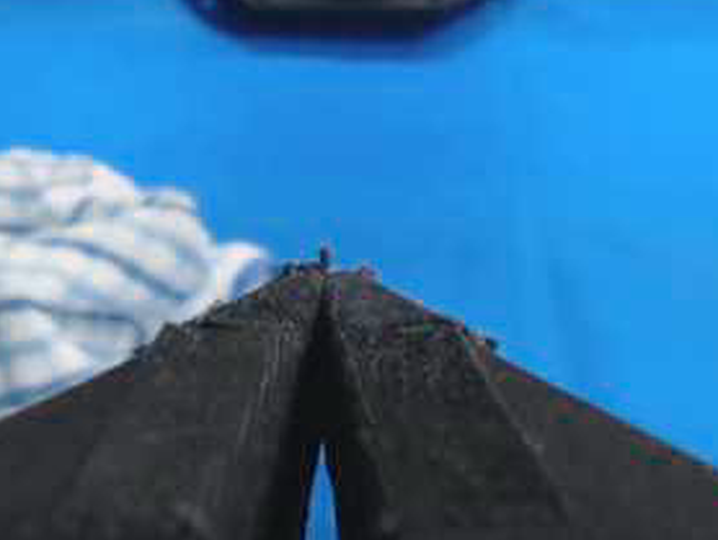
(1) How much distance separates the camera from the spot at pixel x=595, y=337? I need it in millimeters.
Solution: 574mm
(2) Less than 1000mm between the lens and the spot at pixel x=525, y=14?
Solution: yes
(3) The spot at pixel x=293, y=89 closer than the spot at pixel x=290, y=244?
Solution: no
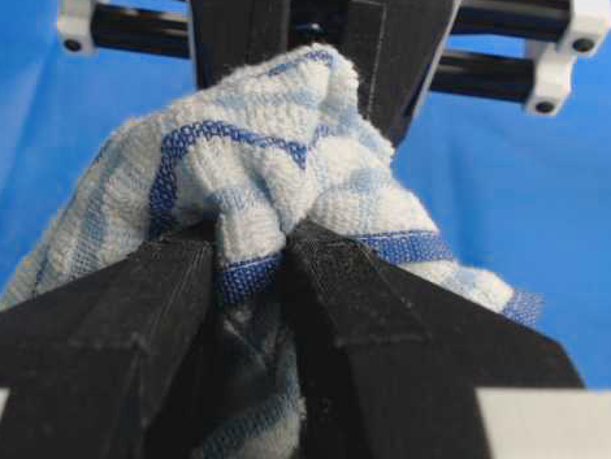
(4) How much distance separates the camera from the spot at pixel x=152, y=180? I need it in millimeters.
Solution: 140mm
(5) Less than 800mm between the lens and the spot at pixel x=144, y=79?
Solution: yes
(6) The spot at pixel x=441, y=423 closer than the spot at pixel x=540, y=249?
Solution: yes
